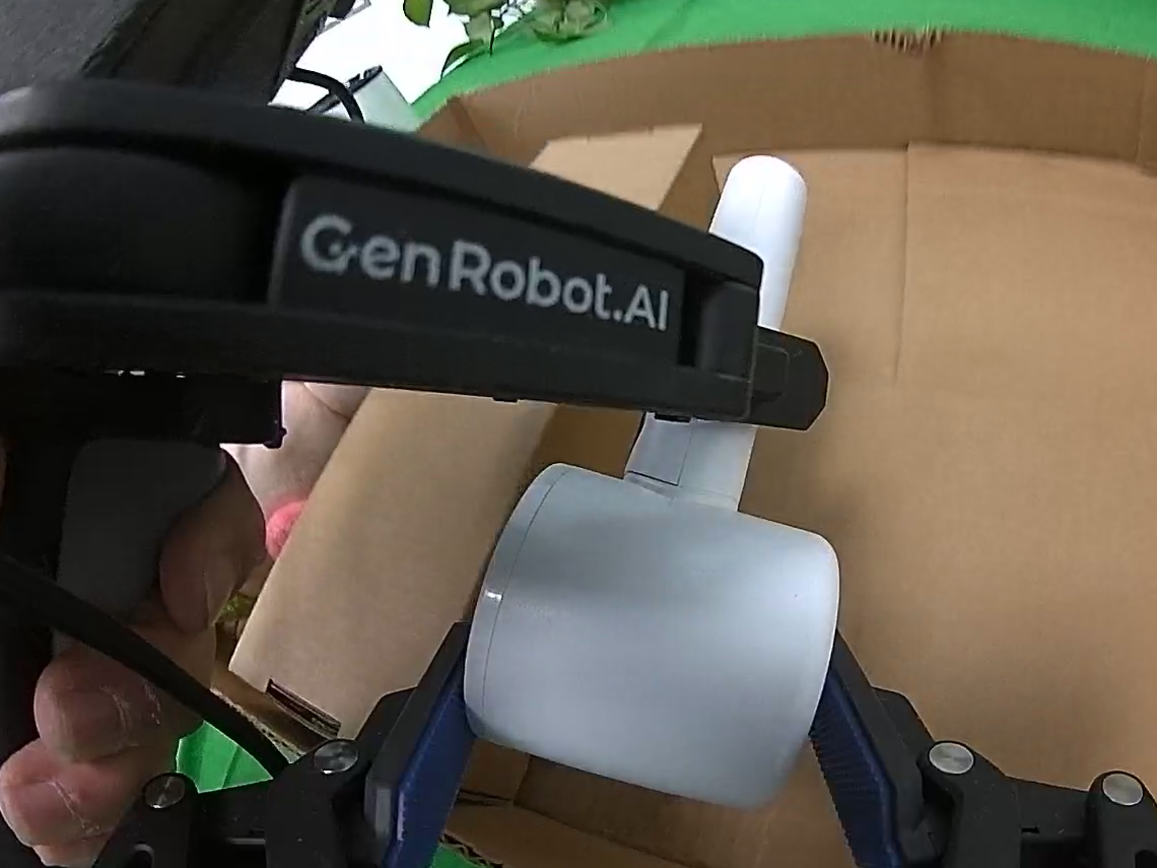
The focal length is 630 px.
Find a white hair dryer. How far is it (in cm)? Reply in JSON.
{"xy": [650, 628], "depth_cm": 10.0}
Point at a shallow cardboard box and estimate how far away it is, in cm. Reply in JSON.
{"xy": [1106, 468], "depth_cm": 18.5}
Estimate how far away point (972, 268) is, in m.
0.25
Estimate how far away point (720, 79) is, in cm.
30.0
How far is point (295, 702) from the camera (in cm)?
15.4
